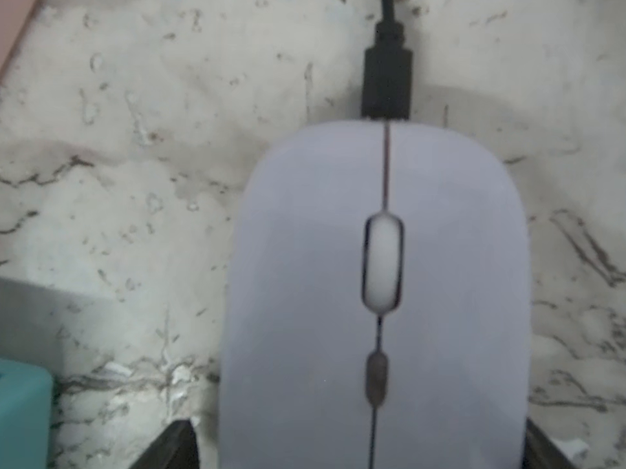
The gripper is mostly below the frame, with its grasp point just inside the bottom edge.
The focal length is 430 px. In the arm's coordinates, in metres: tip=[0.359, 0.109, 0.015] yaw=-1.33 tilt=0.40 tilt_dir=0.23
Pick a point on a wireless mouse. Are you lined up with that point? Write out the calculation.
Wireless mouse: pixel (375, 353)
Spot straight below the gripper: (340, 449)
Gap right in the picture ≈ 0.006 m
Gap up in the picture ≈ 0.027 m
Picture right, in the arm's axes = (cos(yaw), sin(yaw)) = (cos(-1.33), sin(-1.33)) = (0.238, -0.971)
Picture up, in the arm's axes = (-sin(yaw), cos(yaw)) = (0.971, 0.238)
Move = gap right × picture right + gap up × picture up = 0.006 × (0.238, -0.971) + 0.027 × (0.971, 0.238) = (0.028, 0.001) m
Target = tip + move = (0.359, 0.109) + (0.028, 0.001) = (0.387, 0.110) m
Length of the move = √(0.028² + 0.001²) = 0.028 m
Lined up (within 0.02 m)? 0.028 ≥ 0.02, so no
